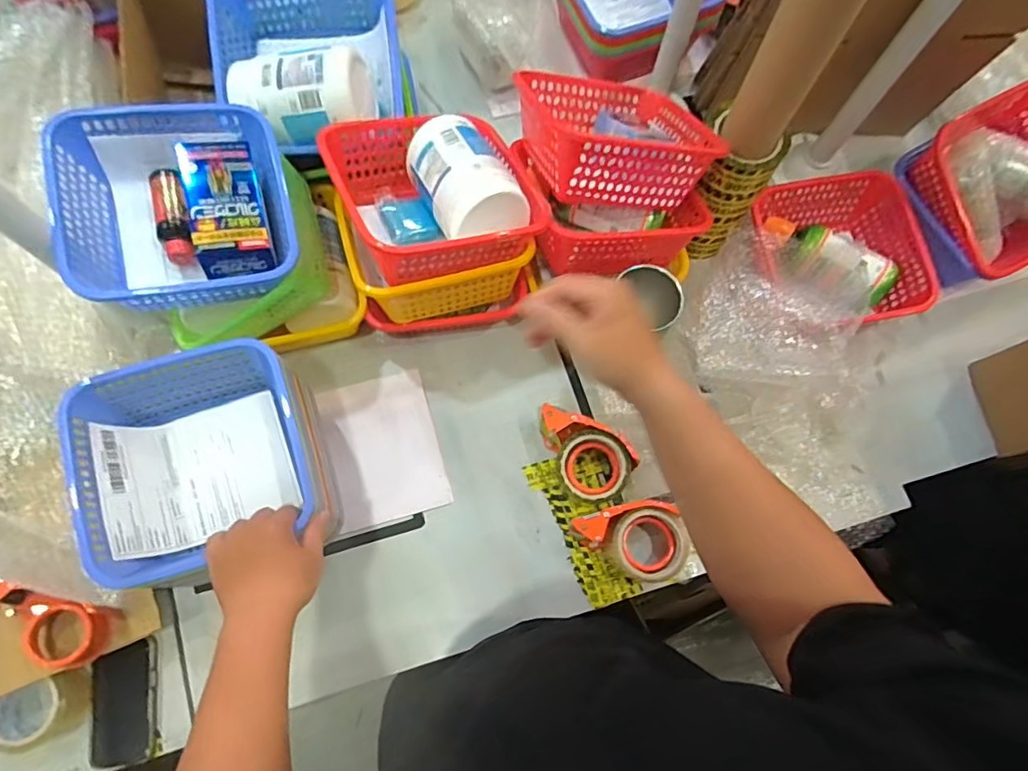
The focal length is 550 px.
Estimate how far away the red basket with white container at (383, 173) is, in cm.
66.0
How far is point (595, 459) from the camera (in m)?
0.718
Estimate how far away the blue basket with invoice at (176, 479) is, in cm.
59.9
